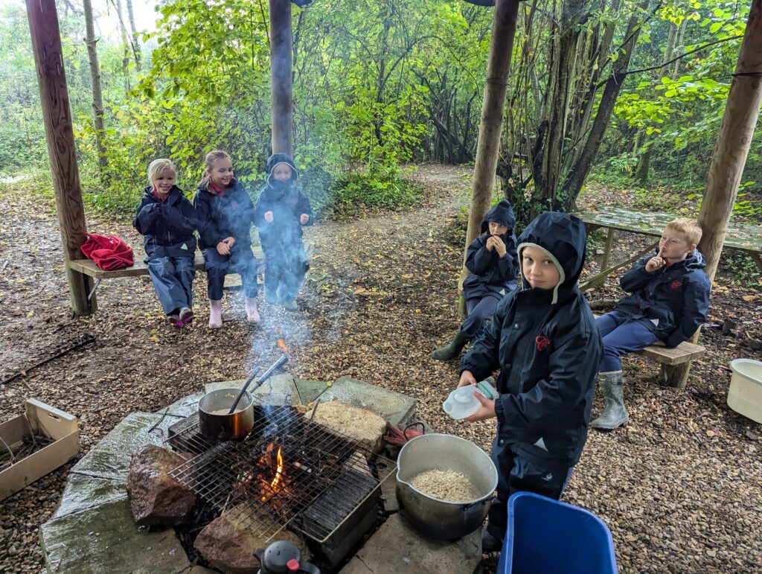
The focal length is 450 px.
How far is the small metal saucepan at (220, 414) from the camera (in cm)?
244.5
